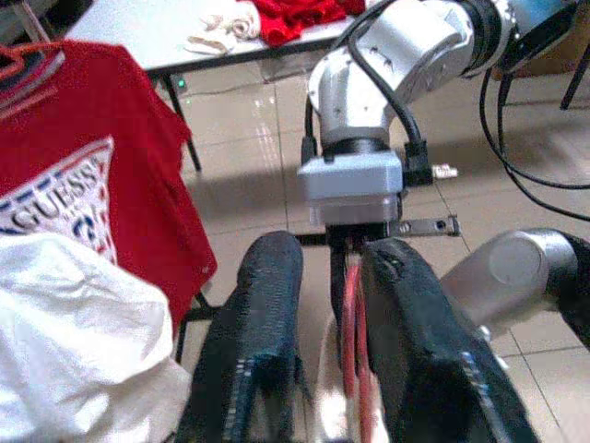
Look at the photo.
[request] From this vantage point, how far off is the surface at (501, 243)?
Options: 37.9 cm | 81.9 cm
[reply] 37.9 cm
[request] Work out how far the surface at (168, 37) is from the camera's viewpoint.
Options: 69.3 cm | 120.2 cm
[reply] 69.3 cm
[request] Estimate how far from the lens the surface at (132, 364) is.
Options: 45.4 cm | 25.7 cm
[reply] 45.4 cm
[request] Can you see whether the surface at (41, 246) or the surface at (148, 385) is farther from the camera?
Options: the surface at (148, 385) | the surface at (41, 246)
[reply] the surface at (148, 385)
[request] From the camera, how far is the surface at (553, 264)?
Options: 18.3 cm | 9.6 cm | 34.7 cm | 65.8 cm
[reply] 34.7 cm
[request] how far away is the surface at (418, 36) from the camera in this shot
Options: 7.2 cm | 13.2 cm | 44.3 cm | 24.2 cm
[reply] 24.2 cm
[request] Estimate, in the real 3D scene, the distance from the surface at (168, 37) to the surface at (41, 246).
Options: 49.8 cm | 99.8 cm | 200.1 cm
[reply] 49.8 cm
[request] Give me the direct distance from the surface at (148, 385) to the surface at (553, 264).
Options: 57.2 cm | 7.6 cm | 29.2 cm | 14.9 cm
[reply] 57.2 cm
